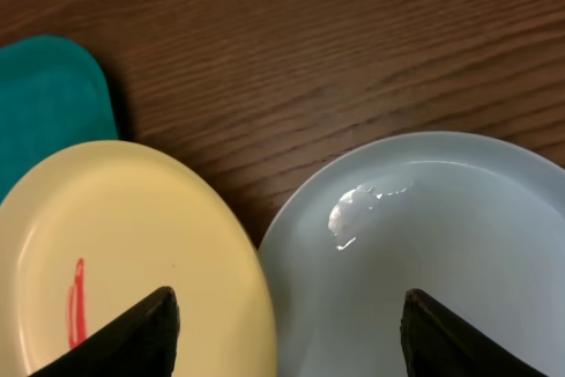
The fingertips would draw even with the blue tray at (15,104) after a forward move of 16 centimetres.
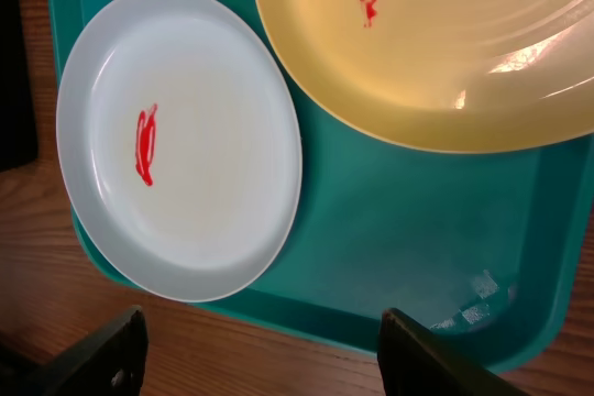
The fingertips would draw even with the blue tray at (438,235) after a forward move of 8 centimetres.
